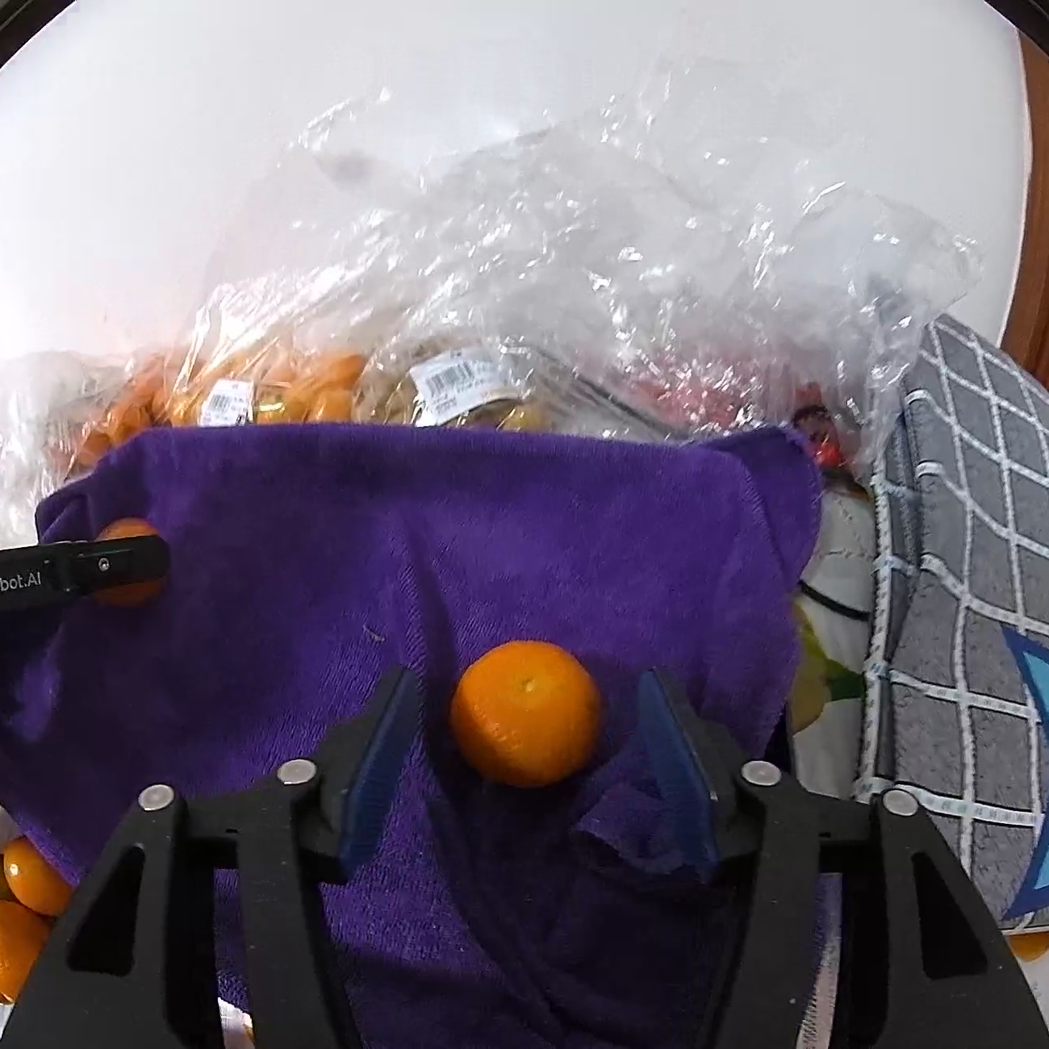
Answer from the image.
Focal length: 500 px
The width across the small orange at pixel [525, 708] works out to 1.5 in.
